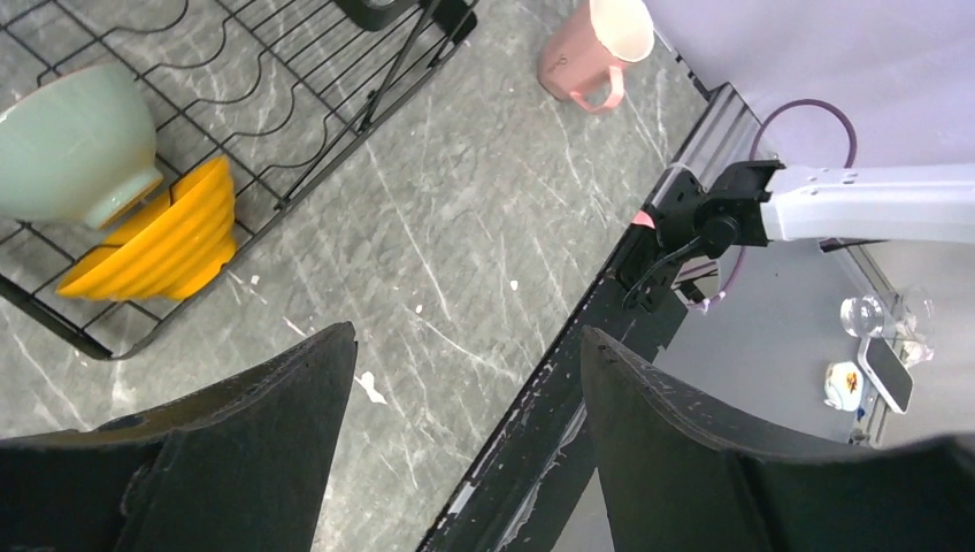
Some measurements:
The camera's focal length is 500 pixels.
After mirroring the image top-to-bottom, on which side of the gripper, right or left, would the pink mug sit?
Right
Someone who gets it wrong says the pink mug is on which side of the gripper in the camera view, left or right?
Left
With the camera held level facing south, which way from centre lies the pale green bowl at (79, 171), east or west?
East
